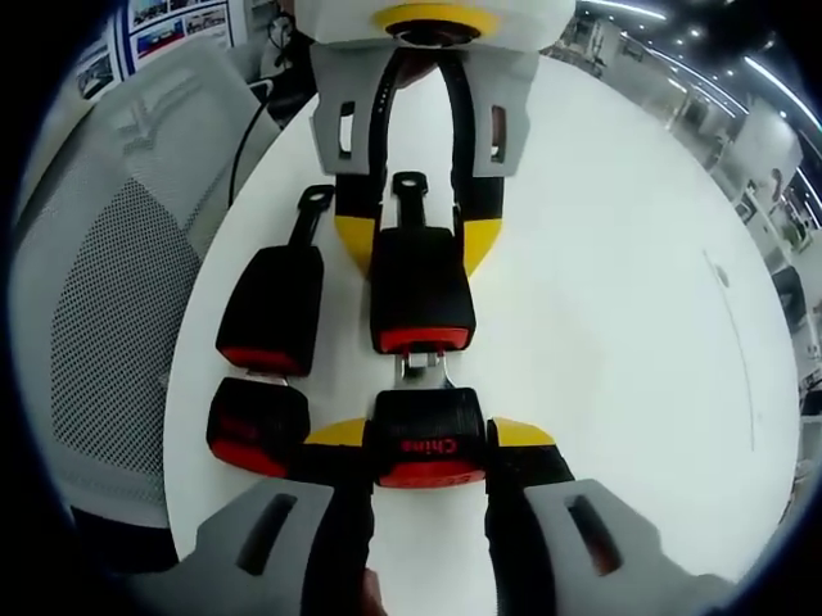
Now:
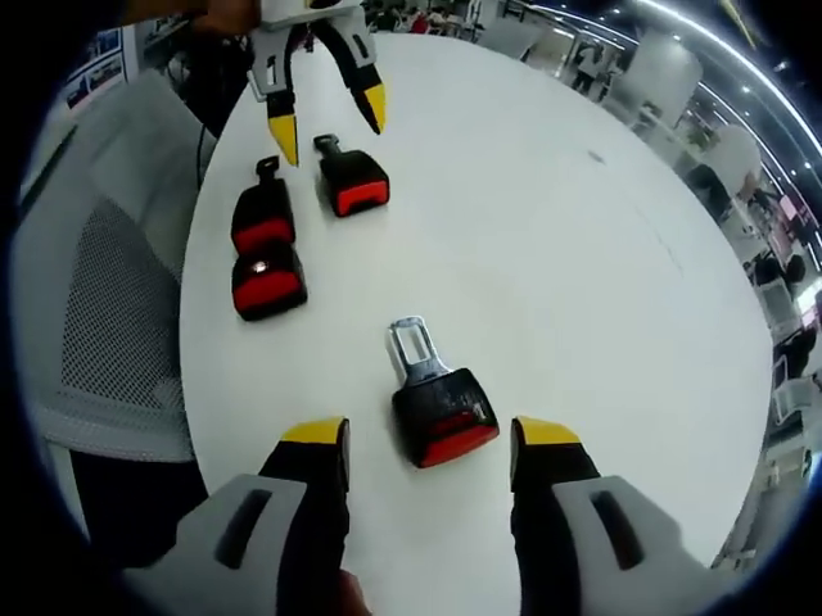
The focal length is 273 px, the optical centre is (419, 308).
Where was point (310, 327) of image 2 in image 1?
hidden
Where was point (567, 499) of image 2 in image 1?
on the gripper
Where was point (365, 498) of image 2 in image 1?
out of view
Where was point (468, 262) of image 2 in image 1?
hidden
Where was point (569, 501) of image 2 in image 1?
on the gripper
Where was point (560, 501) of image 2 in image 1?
on the gripper
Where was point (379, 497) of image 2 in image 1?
out of view
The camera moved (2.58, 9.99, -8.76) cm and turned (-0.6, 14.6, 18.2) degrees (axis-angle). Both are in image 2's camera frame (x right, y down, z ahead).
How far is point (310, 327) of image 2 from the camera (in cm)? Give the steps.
In image 1: hidden, so can't triangulate
Estimated depth ≈ 18.2 cm
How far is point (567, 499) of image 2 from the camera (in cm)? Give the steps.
In image 1: it moves with the camera, so can't triangulate
Estimated depth ≈ 5.4 cm
